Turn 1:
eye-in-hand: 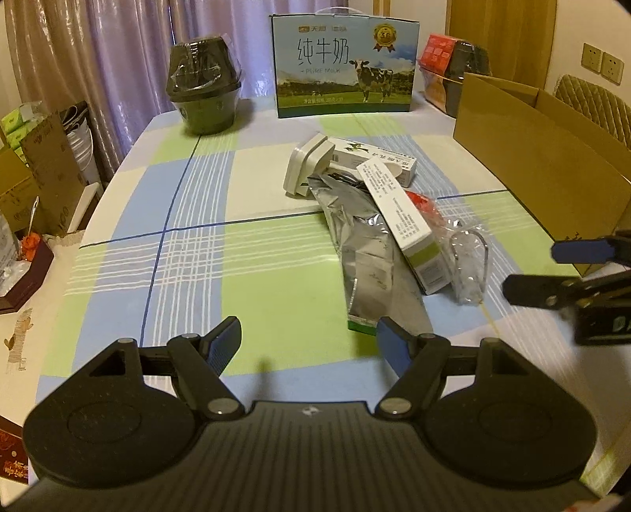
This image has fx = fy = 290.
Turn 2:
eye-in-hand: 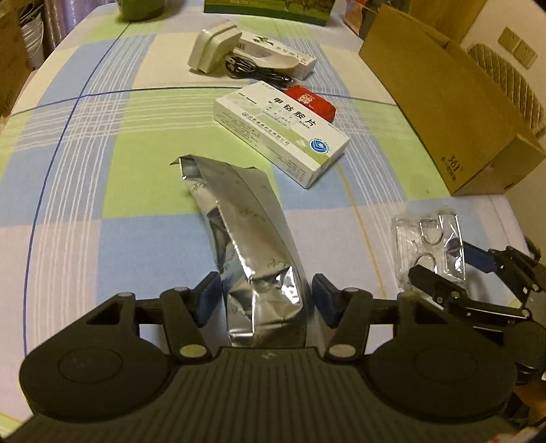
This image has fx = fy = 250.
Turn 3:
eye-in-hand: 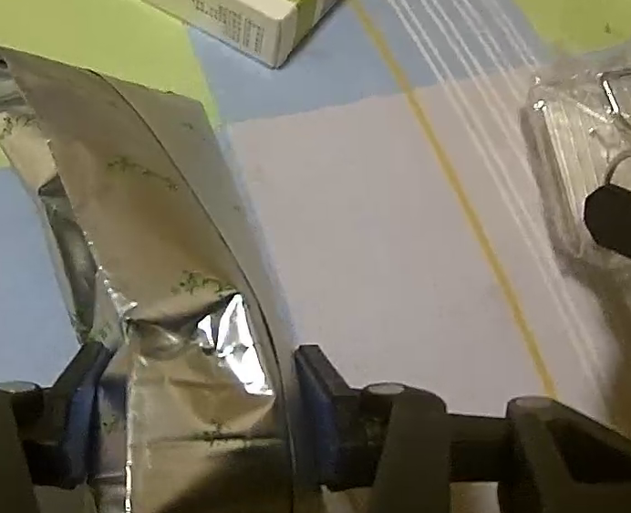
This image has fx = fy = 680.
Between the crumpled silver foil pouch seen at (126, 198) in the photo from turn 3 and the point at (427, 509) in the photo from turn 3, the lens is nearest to the point at (427, 509) in the photo from turn 3.
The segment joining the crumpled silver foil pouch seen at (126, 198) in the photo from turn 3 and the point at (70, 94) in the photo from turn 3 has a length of 2.9 cm.
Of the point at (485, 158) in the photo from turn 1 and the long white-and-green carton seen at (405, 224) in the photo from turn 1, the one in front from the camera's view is the long white-and-green carton seen at (405, 224) in the photo from turn 1.
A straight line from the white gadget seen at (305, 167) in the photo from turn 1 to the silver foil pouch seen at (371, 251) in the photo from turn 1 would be 14.1 cm long.
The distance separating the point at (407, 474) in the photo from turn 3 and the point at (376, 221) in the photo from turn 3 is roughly 14.2 cm.
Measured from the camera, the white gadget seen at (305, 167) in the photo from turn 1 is 29.6 cm away.
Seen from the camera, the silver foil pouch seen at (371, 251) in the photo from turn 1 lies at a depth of 19.4 cm.
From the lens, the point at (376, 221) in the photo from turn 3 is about 21.7 cm away.
